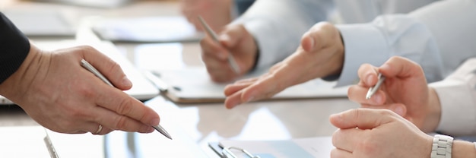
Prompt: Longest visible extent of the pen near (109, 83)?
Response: about 0.4 feet

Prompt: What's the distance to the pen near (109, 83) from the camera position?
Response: about 3.9 feet

